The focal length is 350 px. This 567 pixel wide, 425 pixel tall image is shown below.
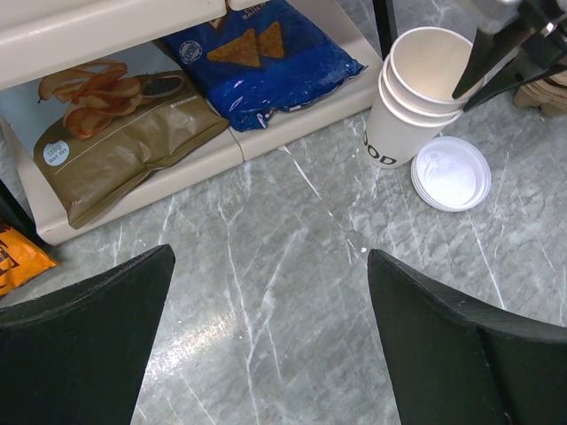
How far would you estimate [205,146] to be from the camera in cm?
40.0

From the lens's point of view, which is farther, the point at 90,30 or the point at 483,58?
the point at 483,58

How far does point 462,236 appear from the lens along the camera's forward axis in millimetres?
407

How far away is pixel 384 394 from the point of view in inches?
13.52

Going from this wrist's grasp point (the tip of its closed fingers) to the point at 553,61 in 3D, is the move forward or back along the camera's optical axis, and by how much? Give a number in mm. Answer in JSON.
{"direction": "forward", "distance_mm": 54}

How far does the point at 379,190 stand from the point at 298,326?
0.19 metres

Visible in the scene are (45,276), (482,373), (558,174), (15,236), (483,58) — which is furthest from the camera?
(558,174)

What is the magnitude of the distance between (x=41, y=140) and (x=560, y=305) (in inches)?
23.11

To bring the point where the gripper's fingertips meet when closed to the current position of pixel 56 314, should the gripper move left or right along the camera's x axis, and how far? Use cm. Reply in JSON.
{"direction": "left", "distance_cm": 4.5}

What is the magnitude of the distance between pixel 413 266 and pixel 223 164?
0.25 metres

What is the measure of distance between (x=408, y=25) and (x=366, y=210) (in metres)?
0.32

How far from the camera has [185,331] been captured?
0.35 meters

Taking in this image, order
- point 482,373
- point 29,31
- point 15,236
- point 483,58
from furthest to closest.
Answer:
point 15,236, point 483,58, point 29,31, point 482,373

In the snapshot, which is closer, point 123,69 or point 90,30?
point 90,30

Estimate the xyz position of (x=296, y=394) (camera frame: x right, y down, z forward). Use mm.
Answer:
(14, 177, 339)

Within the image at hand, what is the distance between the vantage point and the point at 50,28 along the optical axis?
0.19m

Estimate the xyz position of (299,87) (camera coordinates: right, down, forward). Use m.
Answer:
(0.020, -0.142, 0.386)

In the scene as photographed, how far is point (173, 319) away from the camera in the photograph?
35.7cm

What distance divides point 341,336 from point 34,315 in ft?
1.07

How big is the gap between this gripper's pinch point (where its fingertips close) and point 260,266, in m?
0.24

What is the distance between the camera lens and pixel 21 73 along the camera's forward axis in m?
0.20

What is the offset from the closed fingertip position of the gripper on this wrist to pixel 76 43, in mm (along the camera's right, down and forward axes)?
(-116, -119, 54)

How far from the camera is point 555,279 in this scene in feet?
1.30

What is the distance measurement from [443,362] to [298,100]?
34.6cm

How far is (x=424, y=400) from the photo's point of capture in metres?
0.09

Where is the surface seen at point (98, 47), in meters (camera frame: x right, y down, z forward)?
(-0.112, -0.102, 0.210)
